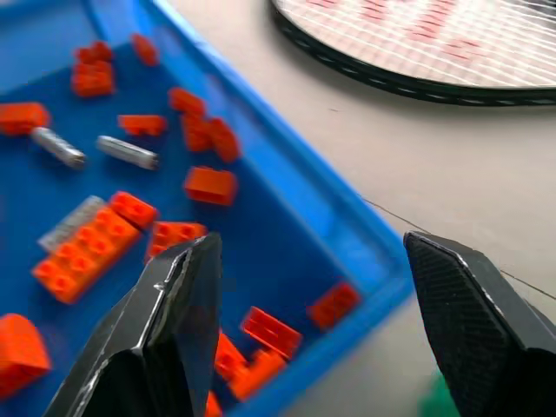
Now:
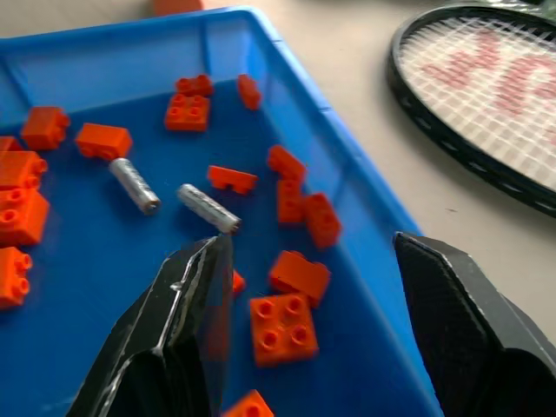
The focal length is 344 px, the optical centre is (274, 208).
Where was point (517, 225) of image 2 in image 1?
[384, 109]
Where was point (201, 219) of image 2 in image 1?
[123, 161]
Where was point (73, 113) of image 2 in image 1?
out of view
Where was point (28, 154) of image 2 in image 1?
out of view
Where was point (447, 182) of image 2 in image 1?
[326, 87]
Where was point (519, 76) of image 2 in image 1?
out of view
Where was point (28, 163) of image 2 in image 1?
out of view
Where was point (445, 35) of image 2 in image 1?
out of view
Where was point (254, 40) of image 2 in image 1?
out of view
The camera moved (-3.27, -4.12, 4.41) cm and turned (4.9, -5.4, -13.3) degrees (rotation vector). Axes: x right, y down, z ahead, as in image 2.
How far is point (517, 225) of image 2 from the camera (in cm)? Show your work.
Same point in image 1: (384, 109)
Lens distortion: small
With the camera's turn undone = (384, 109) rotated by (-4.9, 5.4, 13.3) degrees = (436, 169)
Disparity in x = 436 - 517 = -81 px
Pixels from centre = 436 - 274 = 162 px
Depth = (focal length · move right - pixels from centre · move ahead) / disparity = (344 · (-3.27) - 162 · 4.41) / (-81) = (-1124.88 - 714.42) / (-81) = -1839.3 / (-81) = 22.7 cm
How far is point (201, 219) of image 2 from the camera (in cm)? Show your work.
Same point in image 1: (123, 161)
Lens distortion: small
With the camera's turn undone = (123, 161) rotated by (-4.9, 5.4, 13.3) degrees = (172, 163)
Disparity in y = 163 - 219 = -56 px
Pixels from centre = 163 - 208 = -45 px
Depth = (focal length · move down - pixels from centre · move ahead) / disparity = (344 · (-4.12) - (-45) · 4.41) / (-56) = (-1417.28 - (-198.45)) / (-56) = -1218.83 / (-56) = 21.8 cm
